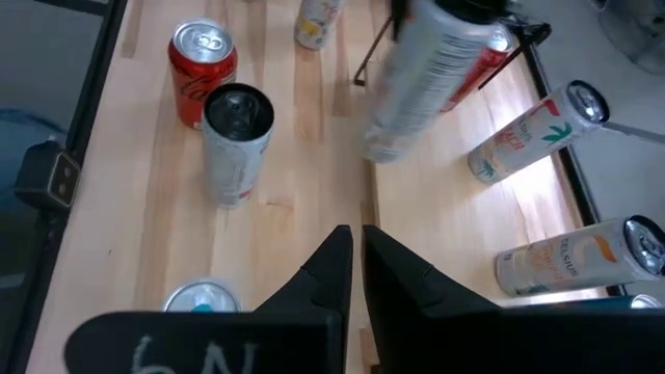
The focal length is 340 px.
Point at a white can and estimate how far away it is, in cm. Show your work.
Position in the image: (239, 114)
Endpoints: (204, 145), (266, 145)
Apparent span = 266 - 204 = 62 px
Real span ~ 5.1 cm
Depth = focal length * real span / apparent span = 340 * 5.1 / 62 = 28.0 cm
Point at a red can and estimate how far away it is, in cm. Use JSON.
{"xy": [502, 43], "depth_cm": 39.3}
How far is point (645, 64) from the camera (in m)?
2.591
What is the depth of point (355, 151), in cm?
47.4
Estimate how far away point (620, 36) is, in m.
2.640
